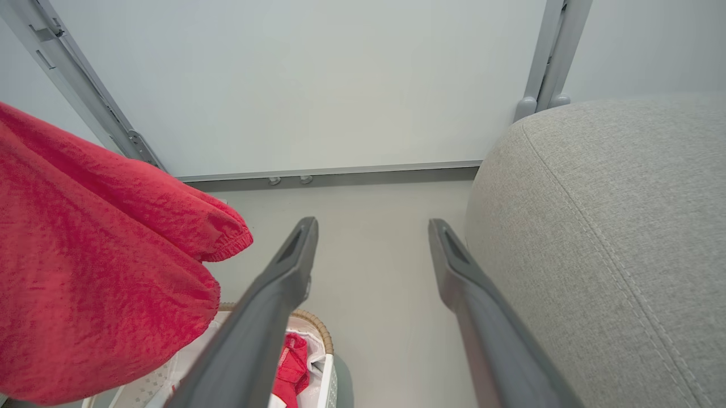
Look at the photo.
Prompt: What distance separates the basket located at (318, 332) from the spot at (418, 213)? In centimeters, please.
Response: 39.6 centimeters.

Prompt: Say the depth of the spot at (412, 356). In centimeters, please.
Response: 46.2 centimeters.

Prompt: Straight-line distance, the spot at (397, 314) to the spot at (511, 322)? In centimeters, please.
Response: 48.7 centimeters.

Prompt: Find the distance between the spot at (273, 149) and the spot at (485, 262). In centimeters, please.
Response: 57.2 centimeters.

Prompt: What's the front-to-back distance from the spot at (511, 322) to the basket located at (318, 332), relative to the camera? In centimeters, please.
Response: 31.8 centimeters.

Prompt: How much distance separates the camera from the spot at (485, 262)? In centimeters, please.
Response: 36.0 centimeters.

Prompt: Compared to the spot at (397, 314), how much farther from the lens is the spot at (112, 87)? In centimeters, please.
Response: 10.9 centimeters.

